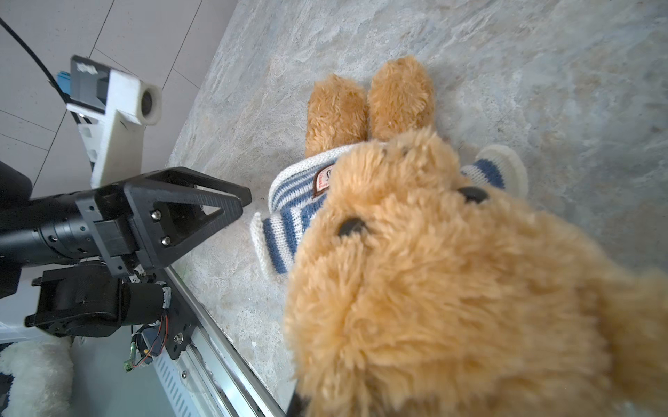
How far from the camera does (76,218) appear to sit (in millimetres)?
186

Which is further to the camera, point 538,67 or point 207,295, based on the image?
point 207,295

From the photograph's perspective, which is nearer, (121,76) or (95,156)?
(121,76)

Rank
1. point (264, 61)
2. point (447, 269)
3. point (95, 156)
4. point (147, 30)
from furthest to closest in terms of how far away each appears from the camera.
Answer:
1. point (147, 30)
2. point (264, 61)
3. point (95, 156)
4. point (447, 269)

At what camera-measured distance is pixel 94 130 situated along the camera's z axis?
0.181 metres

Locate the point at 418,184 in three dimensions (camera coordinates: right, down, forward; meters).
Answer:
(0.030, -0.012, 0.074)

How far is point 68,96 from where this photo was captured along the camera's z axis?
0.558 feet

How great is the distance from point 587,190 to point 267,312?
0.327 metres

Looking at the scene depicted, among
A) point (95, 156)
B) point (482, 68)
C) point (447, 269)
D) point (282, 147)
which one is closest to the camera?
point (447, 269)

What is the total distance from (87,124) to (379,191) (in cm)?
23.2

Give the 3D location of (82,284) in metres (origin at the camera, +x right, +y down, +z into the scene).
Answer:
(-0.314, 0.072, 0.309)

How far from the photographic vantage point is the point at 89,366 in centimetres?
52.7

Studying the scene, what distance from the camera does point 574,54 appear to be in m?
0.198

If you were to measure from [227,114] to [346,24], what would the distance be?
26.3cm

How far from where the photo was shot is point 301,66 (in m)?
0.378

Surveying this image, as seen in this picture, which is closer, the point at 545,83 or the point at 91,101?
the point at 91,101

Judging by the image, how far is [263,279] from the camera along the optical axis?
323 millimetres

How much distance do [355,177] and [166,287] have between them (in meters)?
0.451

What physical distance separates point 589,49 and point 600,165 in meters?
0.096

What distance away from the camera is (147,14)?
19.75 inches

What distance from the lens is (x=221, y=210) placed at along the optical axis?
21.0 cm

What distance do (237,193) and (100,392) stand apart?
1.834 feet

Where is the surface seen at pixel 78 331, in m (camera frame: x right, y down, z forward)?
(-0.313, 0.127, 0.302)
